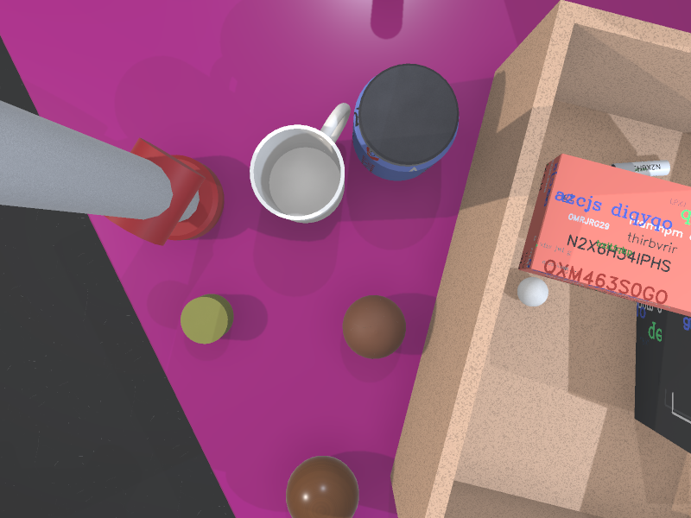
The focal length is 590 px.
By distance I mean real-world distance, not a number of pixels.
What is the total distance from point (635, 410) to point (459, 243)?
24.1cm

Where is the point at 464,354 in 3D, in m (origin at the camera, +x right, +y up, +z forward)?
(0.082, -0.066, 0.408)

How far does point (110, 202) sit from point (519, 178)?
25.9 centimetres

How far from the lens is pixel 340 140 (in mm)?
562

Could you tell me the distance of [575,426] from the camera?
0.570 m

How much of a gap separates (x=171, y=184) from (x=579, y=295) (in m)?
0.384

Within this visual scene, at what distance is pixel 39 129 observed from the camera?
0.263 m

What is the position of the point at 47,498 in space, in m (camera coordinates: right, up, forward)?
(-0.771, -0.619, 1.533)

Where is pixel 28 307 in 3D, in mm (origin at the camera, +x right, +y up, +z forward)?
(-808, -125, 1514)

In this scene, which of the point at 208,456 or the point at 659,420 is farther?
the point at 208,456

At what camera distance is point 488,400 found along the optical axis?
22.40 inches

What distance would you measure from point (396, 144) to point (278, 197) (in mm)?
147

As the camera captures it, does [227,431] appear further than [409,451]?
Yes

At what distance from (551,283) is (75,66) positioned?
495mm

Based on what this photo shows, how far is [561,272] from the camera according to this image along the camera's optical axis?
16.90 inches

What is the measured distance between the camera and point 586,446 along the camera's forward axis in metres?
0.571

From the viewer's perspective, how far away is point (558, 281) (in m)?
0.565

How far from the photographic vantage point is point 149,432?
1527 mm

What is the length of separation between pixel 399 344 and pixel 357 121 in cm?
19.7

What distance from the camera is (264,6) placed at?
55.8cm
